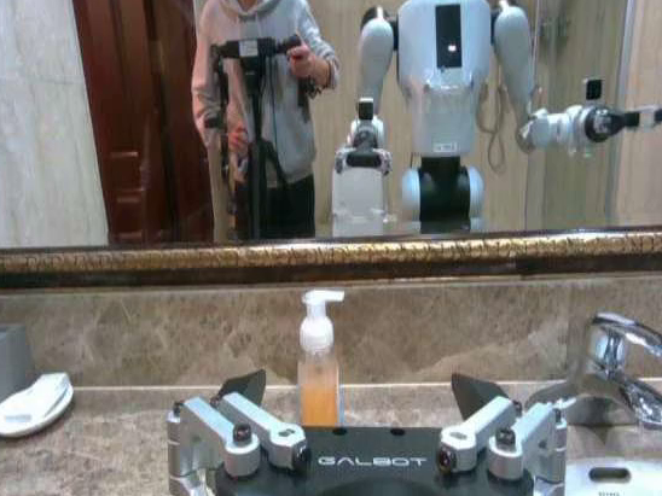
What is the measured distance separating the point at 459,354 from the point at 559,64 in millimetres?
1966

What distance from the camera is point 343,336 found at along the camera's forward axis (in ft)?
1.442

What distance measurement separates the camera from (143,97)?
1.350 metres

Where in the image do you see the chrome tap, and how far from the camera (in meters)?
(619, 367), 0.336 meters

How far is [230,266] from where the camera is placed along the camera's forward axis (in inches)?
17.03

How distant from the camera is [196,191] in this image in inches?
57.17

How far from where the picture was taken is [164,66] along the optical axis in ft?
4.515

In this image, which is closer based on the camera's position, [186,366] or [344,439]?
[344,439]

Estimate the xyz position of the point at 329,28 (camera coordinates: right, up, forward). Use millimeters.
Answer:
(-8, 868, 2051)

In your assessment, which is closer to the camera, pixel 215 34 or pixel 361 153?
pixel 361 153

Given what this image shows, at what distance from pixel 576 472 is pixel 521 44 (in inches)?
29.49

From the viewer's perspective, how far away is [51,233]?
76.5cm

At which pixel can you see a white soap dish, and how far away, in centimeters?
(29, 404), 42.6 centimeters

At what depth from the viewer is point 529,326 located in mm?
419

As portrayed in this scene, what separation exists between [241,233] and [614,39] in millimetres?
1593

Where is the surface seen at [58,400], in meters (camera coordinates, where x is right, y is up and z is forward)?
(-0.304, -0.128, 0.439)

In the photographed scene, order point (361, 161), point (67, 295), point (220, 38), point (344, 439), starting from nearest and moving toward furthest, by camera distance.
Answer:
point (344, 439) < point (67, 295) < point (361, 161) < point (220, 38)

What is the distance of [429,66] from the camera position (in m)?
0.846

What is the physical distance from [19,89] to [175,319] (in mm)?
530
